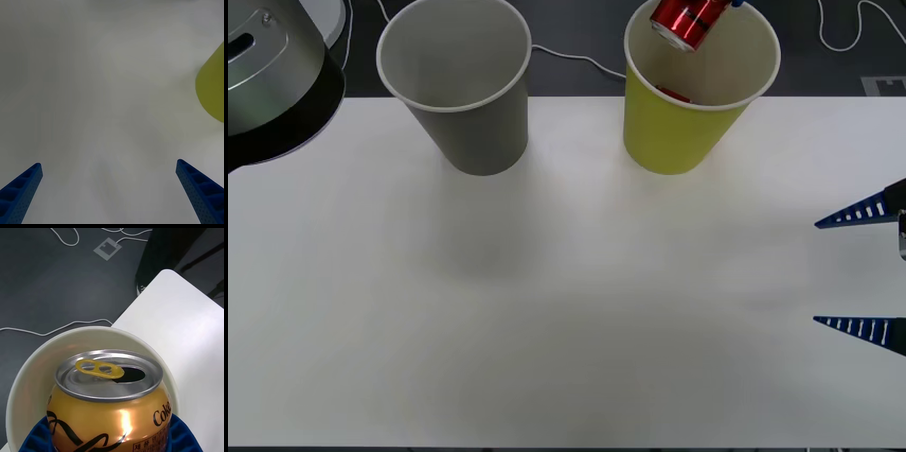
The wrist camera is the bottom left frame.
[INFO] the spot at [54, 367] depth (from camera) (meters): 0.260
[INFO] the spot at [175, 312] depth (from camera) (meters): 0.601
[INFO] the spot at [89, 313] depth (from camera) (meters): 1.406
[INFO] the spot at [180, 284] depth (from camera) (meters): 0.653
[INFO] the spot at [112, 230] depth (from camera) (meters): 1.712
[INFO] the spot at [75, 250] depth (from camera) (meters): 1.589
